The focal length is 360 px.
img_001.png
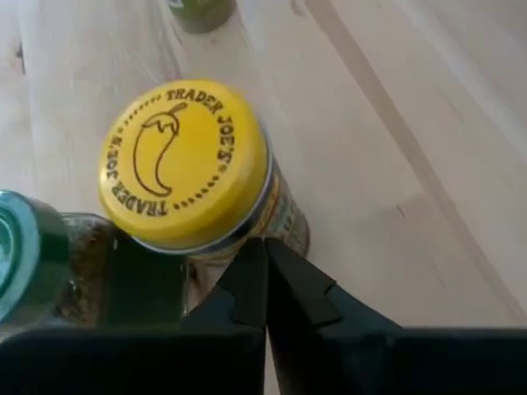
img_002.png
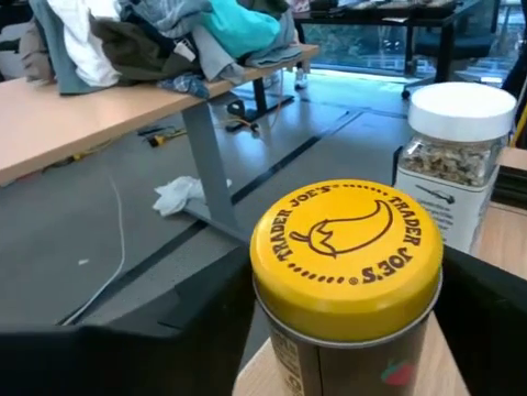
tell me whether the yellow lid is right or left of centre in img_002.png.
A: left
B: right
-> B
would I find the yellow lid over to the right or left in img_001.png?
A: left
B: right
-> A
